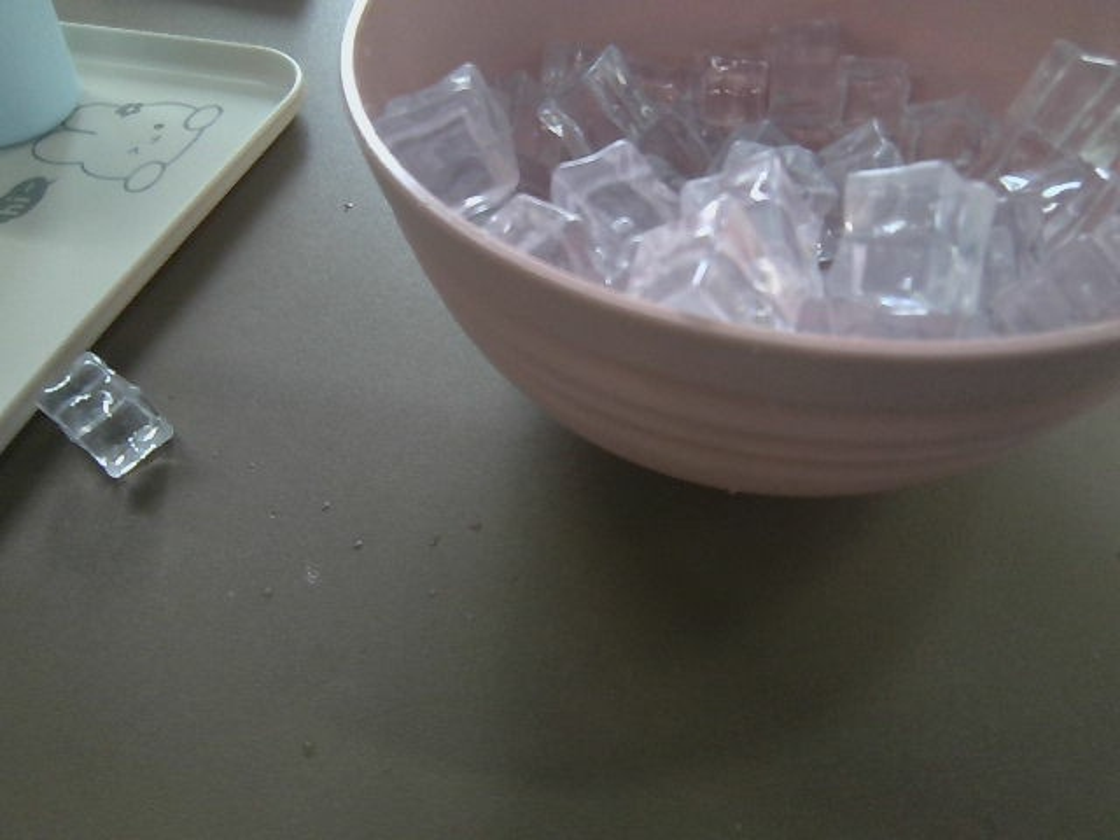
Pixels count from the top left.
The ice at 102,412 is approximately 0.9in in width.
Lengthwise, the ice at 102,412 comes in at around 1.2in.
